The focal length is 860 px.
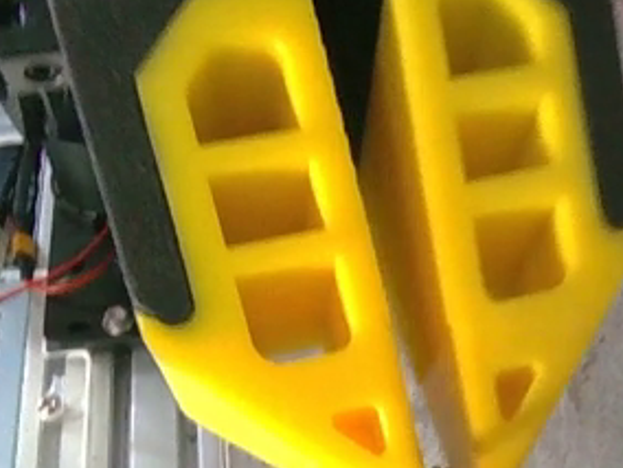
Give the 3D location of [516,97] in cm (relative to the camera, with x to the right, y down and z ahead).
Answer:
(2.3, -1.5, 9.7)

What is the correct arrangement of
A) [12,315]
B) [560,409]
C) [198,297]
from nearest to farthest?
[198,297]
[560,409]
[12,315]

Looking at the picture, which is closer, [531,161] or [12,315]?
[531,161]

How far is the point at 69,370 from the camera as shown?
417 millimetres

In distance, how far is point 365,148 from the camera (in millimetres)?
127

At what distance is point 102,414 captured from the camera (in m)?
0.40

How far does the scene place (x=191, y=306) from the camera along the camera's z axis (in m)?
0.09

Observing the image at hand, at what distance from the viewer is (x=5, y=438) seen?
396mm

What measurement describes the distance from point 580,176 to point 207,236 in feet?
0.14

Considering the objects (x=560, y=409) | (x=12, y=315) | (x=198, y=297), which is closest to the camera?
(x=198, y=297)

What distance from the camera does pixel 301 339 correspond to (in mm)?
105

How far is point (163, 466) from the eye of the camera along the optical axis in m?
0.38

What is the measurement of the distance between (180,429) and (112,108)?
0.32 m

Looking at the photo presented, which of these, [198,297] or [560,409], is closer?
[198,297]

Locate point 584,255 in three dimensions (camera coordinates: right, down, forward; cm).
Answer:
(3.1, 0.2, 9.6)

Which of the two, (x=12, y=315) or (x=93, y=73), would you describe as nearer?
(x=93, y=73)

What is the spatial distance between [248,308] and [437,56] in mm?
35

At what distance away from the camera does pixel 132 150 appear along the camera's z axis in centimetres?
9.2

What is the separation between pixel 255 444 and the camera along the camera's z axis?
95mm

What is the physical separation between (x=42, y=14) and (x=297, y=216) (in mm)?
49

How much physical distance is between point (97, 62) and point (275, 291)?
3.0 cm

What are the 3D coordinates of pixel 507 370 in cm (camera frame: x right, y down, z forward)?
(2.2, 1.5, 9.4)
